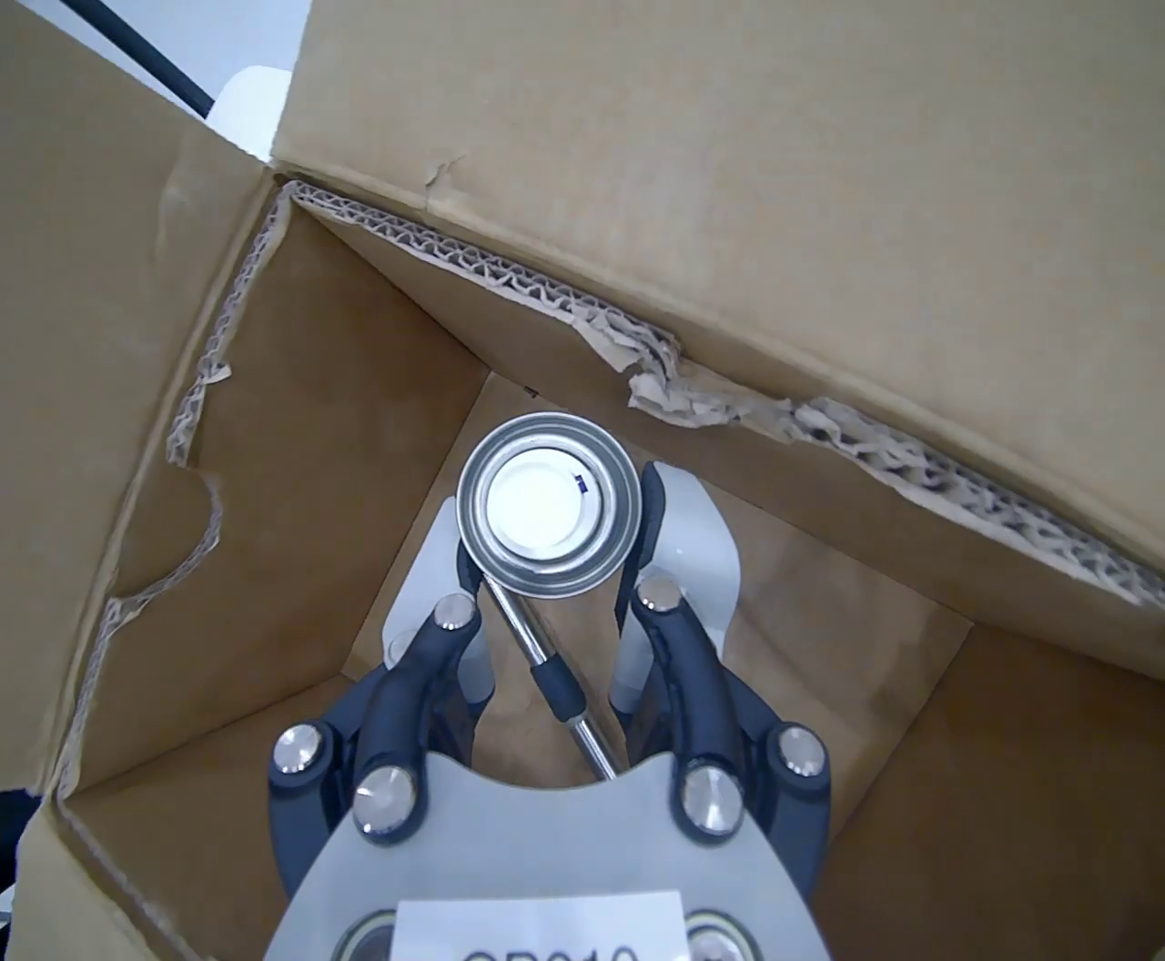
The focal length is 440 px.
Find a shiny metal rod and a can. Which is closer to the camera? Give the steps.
Shiny metal rod: pixel (528, 629), depth: about 23.7 cm
Can: pixel (548, 495), depth: about 9.8 cm
Depths: 9.8 < 23.7
Closer: can
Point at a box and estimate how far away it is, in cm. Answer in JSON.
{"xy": [856, 255], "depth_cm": 7.5}
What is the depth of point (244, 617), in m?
0.185
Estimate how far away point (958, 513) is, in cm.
8.2
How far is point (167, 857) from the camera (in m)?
0.146
